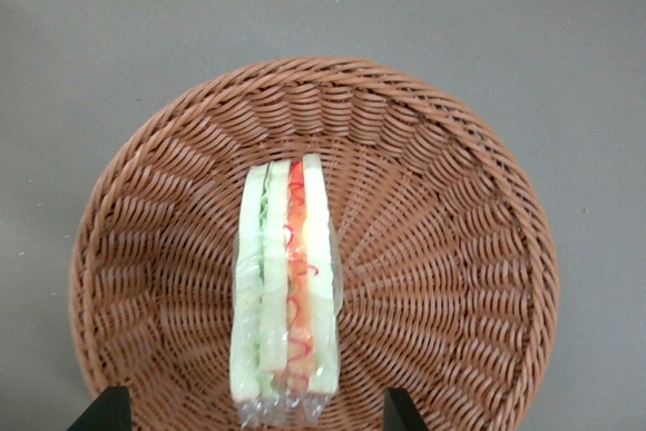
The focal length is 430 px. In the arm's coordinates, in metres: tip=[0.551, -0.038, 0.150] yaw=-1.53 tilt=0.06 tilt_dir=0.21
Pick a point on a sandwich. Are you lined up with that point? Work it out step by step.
Sandwich: pixel (284, 285)
Where the gripper would land: (265, 370)
Gap right in the image ≈ 0.008 m
Gap up in the image ≈ 0.033 m
Image right, in the arm's axes = (cos(yaw), sin(yaw)) = (cos(-1.53), sin(-1.53)) = (0.041, -0.999)
Image up, in the arm's axes = (-sin(yaw), cos(yaw)) = (0.999, 0.041)
Move = gap right × image right + gap up × image up = 0.008 × (0.041, -0.999) + 0.033 × (0.999, 0.041) = (0.033, -0.007) m
Goal = tip + move = (0.551, -0.038) + (0.033, -0.007) = (0.584, -0.045) m
Length of the move = √(0.033² + (-0.007)²) = 0.034 m
Lined up (within 0.02 m)? 0.034 ≥ 0.02, so no
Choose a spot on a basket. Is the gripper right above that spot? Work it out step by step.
Basket: pixel (434, 272)
Where the gripper would land: (265, 370)
Gap right in the image ≈ 0.109 m
Gap up in the image ≈ 0.027 m
Image right, in the arm's axes = (cos(yaw), sin(yaw)) = (cos(-1.53), sin(-1.53)) = (0.041, -0.999)
Image up, in the arm's axes = (-sin(yaw), cos(yaw)) = (0.999, 0.041)
Move = gap right × image right + gap up × image up = 0.109 × (0.041, -0.999) + 0.027 × (0.999, 0.041) = (0.031, -0.108) m
Goal = tip + move = (0.551, -0.038) + (0.031, -0.108) = (0.582, -0.146) m
Length of the move = √(0.031² + (-0.108)²) = 0.112 m
Lined up (within 0.02 m)? 0.112 ≥ 0.02, so no
